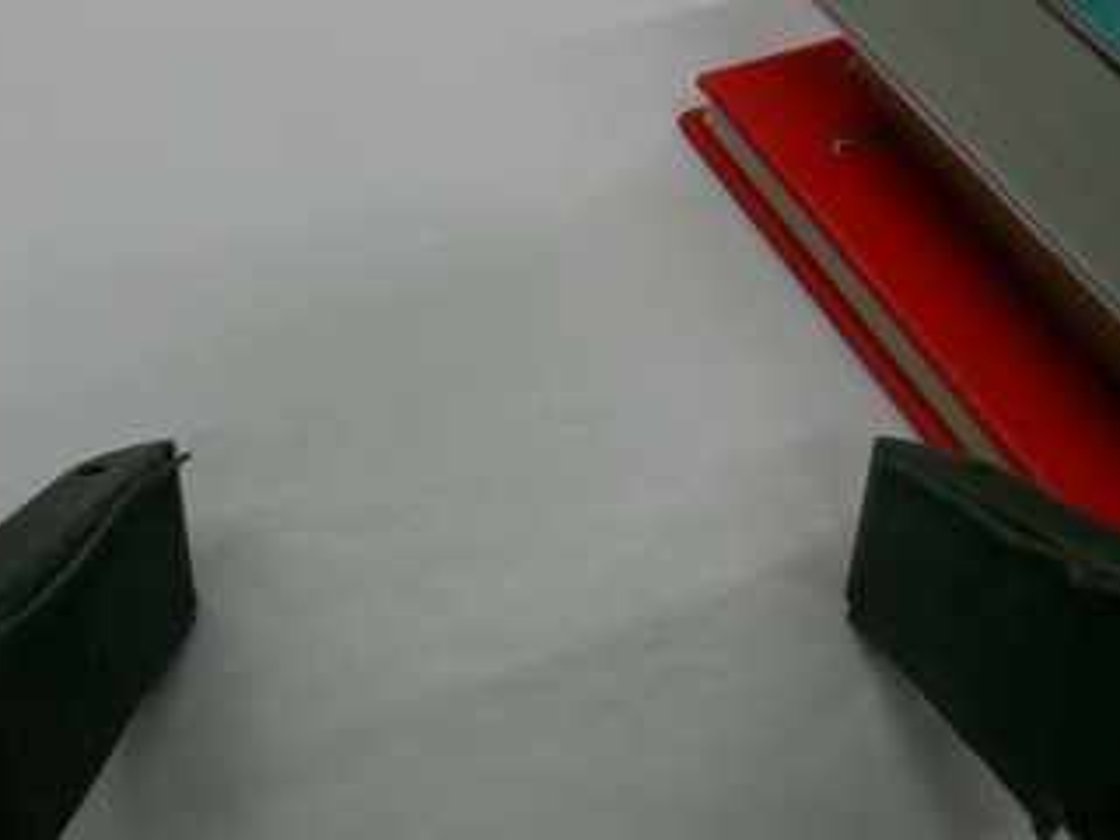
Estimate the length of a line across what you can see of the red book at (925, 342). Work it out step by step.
Real span ≈ 2.4 cm
Edges: (879, 379), (1011, 274)
Apparent span = √((1011 − 879)² + (379 − 274)²) = 169 px
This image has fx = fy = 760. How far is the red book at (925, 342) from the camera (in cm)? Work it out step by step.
Distance = focal length × real span / apparent span = 760 × 2.4 / 169 = 10.8 cm
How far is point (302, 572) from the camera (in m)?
0.100
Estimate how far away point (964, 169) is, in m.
0.112
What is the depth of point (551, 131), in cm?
13.9
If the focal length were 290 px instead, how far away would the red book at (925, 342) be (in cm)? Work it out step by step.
Distance = focal length × real span / apparent span = 290 × 2.4 / 169 = 4.1 cm
